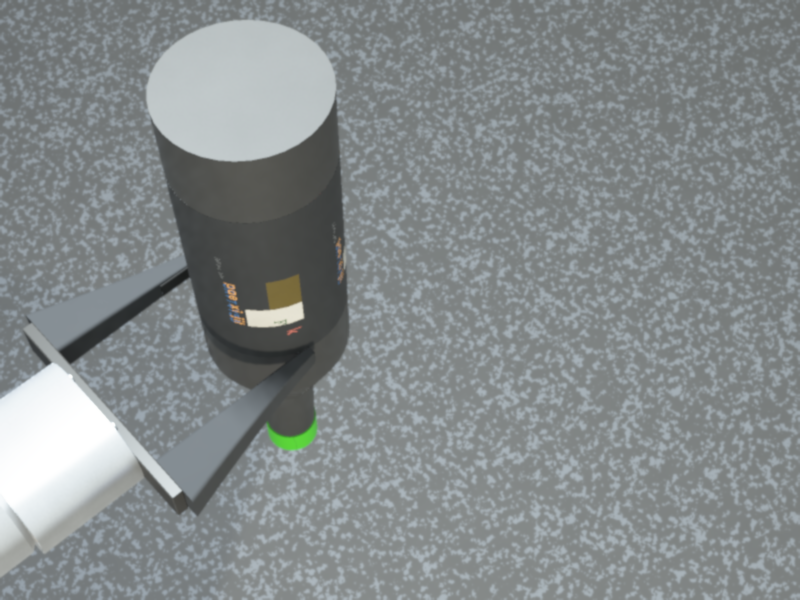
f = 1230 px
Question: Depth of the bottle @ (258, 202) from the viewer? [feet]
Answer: 1.6 feet.

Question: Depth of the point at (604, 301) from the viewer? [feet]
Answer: 5.4 feet.

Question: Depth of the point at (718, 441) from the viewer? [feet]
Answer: 5.2 feet.

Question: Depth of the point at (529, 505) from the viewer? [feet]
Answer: 5.1 feet.

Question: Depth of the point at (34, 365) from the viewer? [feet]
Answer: 5.3 feet.

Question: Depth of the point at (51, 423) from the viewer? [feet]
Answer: 1.8 feet.

